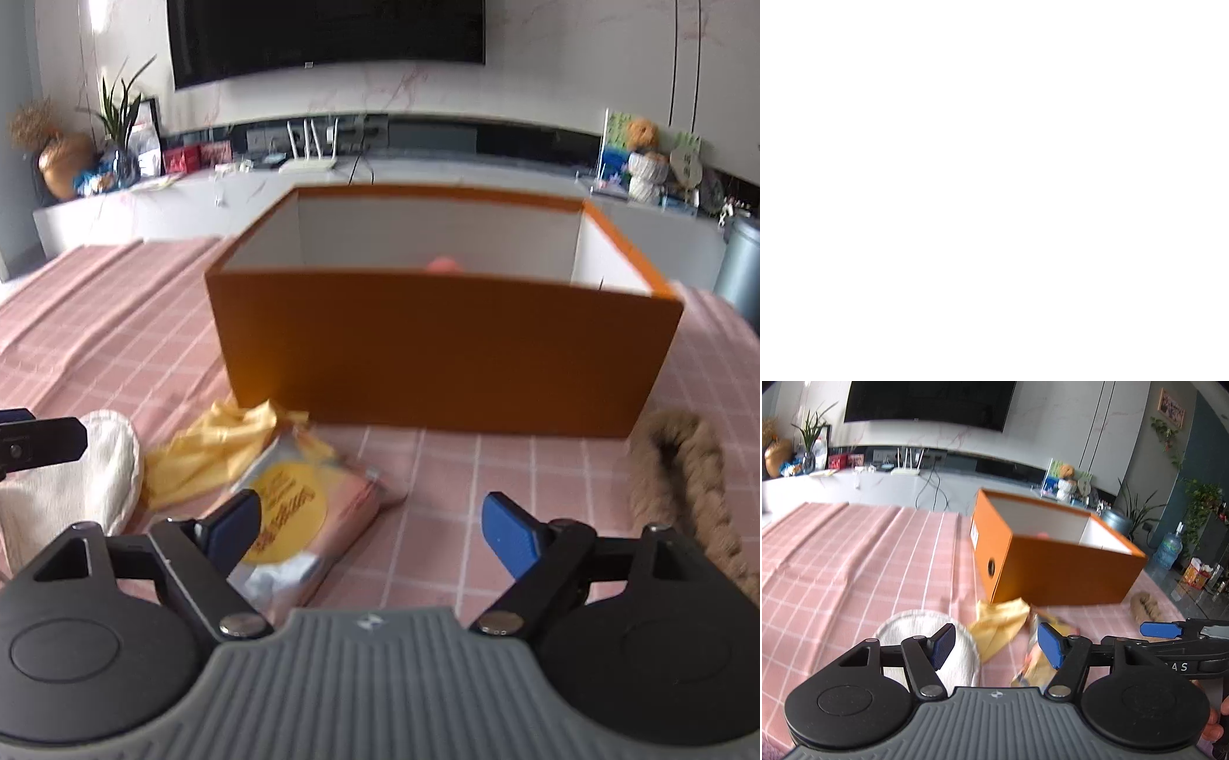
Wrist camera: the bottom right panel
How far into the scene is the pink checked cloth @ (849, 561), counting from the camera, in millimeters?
About 300 mm
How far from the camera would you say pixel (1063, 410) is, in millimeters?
About 1238 mm
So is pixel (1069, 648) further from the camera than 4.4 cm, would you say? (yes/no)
Yes
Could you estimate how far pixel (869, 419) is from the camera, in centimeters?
About 103.9 cm
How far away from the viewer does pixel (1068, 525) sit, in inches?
About 19.5 in
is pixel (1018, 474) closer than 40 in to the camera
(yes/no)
No
